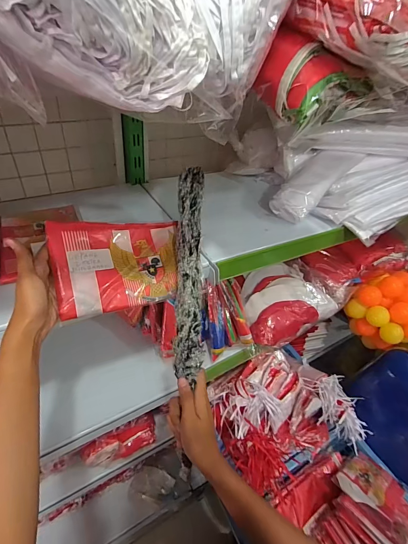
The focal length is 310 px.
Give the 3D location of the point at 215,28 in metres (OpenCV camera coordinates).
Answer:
(0.008, -0.175, 0.221)

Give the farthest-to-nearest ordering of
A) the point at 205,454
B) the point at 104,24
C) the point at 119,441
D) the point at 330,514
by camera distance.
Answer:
the point at 119,441, the point at 330,514, the point at 205,454, the point at 104,24

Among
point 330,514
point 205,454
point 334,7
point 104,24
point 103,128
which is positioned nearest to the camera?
point 104,24

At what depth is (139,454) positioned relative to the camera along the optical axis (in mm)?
865

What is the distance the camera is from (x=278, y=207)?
67.4 centimetres

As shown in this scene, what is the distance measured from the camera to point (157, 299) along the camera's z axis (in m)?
0.482

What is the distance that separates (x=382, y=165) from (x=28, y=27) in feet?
2.923

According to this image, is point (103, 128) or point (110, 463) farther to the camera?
point (110, 463)

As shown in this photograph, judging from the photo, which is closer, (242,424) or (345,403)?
(242,424)

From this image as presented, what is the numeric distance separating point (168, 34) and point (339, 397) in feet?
3.125

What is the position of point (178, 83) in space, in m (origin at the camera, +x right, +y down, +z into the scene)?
(-0.018, -0.132, 0.215)

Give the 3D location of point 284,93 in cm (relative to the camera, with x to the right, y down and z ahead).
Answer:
(7.4, -16.3, 28.1)

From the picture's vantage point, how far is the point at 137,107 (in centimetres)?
22.0

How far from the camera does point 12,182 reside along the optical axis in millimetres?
641

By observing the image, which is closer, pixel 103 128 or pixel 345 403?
pixel 103 128

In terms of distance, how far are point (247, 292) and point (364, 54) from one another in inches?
24.78

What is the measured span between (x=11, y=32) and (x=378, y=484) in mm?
1053

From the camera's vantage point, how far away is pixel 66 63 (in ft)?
0.615

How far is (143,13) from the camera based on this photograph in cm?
17.8

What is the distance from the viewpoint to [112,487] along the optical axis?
1103 millimetres

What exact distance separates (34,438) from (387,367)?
967mm

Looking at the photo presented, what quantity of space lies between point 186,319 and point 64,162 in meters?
0.460

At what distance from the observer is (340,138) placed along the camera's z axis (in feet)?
2.580
